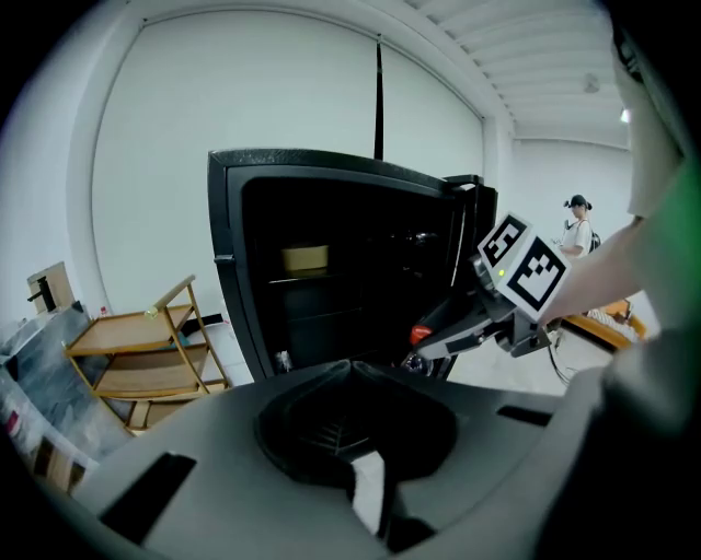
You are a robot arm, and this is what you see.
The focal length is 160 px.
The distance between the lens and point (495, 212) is 226 millimeters.
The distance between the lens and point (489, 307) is 140 millimeters.
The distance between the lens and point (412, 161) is 1112 millimeters.
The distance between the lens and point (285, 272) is 327 millimeters.
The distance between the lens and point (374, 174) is 189 millimeters.
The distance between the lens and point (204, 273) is 716 millimeters.
